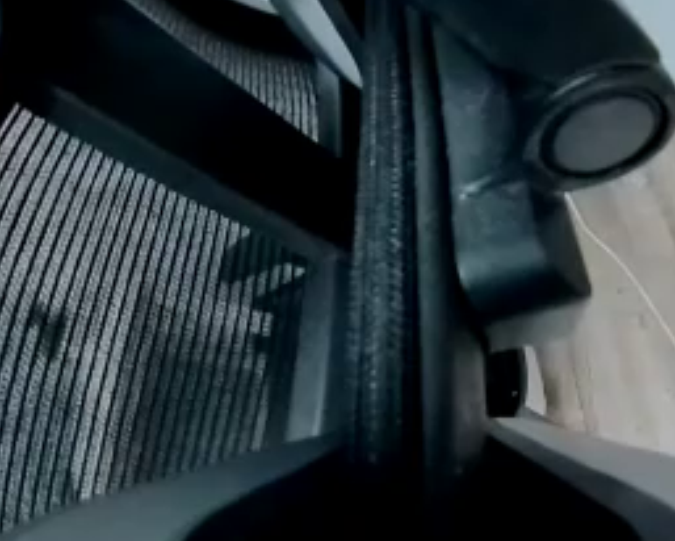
Let me know the depth of the spot at pixel [657, 379]. 73.6 centimetres
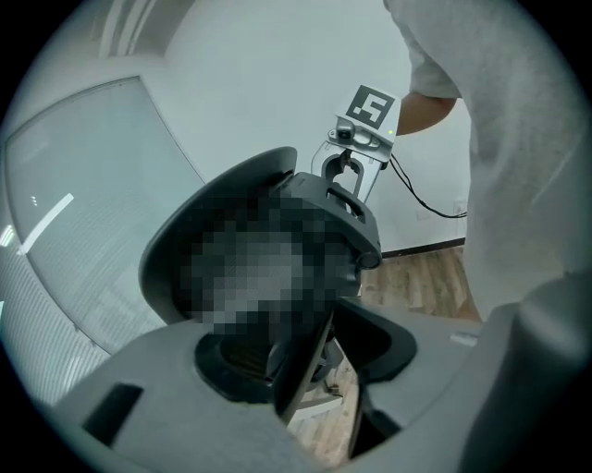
Let me know the depth of the spot at pixel [281, 136]. 69.7 centimetres
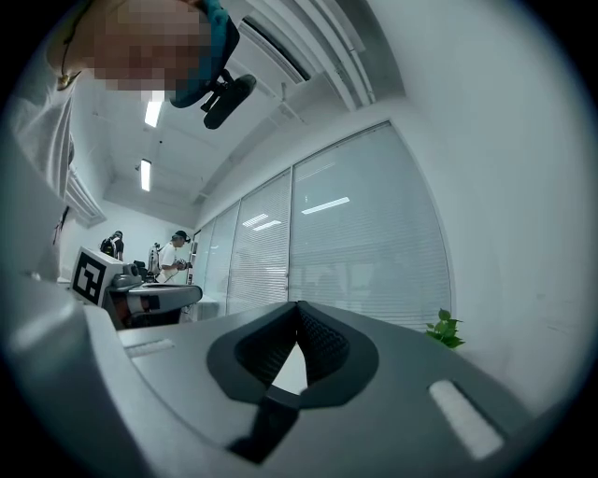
Let me know the depth of the spot at pixel [319, 280]. 100.2 centimetres
